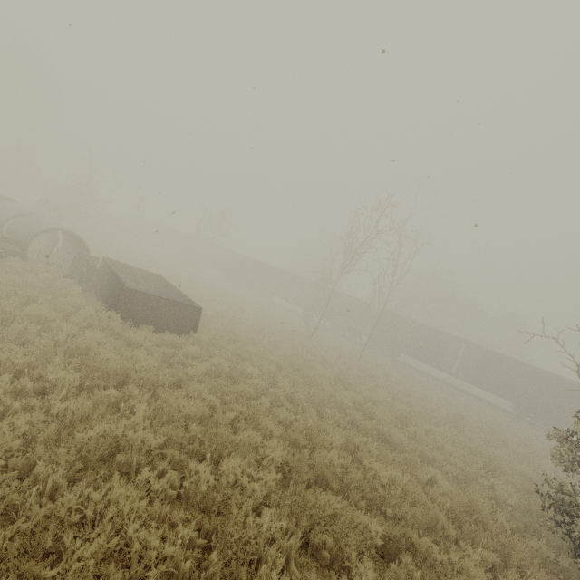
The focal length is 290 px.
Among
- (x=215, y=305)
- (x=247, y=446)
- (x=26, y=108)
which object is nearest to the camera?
(x=247, y=446)

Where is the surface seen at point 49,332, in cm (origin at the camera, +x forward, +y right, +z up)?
(725, -601, -105)

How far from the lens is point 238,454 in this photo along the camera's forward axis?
5.32 metres

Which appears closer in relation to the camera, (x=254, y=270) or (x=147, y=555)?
(x=147, y=555)

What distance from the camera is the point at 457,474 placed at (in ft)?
28.5

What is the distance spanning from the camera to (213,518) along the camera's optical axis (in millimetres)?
3828

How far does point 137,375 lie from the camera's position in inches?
254

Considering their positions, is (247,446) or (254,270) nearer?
(247,446)

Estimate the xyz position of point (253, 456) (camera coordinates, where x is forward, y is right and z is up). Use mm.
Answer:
(5438, -688, -3118)

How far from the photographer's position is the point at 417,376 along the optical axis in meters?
26.4

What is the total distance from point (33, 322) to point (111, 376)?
2.88 m

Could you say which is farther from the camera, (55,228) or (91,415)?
(55,228)

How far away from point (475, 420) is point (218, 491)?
55.9 ft

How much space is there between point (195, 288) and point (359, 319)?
14049mm

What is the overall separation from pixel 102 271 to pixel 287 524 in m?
12.8

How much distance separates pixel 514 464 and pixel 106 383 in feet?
50.4

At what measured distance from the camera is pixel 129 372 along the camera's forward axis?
6.59 meters

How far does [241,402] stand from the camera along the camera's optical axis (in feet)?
25.2

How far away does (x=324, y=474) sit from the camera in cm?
540

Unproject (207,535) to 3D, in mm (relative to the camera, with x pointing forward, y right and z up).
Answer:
(3822, -1081, -3231)

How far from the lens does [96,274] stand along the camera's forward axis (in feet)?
41.7

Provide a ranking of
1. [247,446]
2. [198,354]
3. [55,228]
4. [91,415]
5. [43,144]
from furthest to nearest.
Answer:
[43,144], [55,228], [198,354], [247,446], [91,415]
